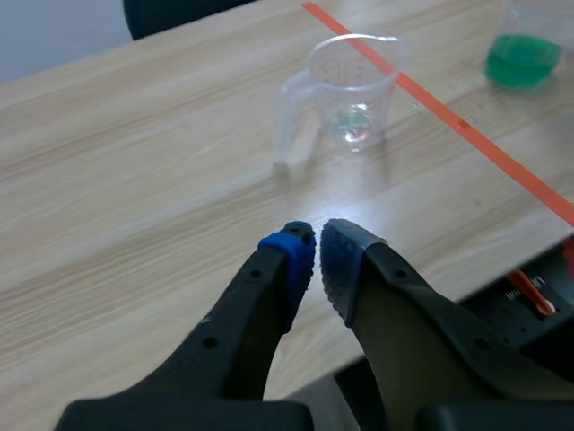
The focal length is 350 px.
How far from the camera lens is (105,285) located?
1.049 feet

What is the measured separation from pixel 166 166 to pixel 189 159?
0.03m

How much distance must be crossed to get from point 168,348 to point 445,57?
19.09 inches

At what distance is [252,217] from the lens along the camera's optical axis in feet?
1.14

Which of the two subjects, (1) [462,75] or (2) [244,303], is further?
(1) [462,75]

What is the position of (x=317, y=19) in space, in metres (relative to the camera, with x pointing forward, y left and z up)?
(0.562, -0.043, 0.326)

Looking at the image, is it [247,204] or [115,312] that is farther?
[247,204]

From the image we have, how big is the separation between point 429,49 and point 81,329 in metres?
0.53

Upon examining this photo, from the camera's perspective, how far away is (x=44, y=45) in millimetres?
715

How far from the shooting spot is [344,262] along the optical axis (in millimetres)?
112

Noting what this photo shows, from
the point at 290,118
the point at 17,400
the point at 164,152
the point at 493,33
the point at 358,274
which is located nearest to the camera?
the point at 358,274

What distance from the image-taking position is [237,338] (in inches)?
2.72

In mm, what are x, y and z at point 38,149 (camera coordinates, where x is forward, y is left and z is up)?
(439, 317, 92)

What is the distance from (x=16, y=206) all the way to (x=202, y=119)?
0.752 feet

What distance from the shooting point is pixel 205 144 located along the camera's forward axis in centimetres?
41.6

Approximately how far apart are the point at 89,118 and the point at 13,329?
0.28 metres

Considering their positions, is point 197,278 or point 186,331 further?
point 197,278

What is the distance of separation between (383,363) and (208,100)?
0.44 meters

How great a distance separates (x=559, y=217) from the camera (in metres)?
0.32

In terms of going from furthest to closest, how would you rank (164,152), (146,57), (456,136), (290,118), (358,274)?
(146,57) → (164,152) → (456,136) → (290,118) → (358,274)

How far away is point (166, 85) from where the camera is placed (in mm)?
494

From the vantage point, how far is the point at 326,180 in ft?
1.21

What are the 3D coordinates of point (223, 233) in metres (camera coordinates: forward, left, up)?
(0.341, 0.064, -0.011)
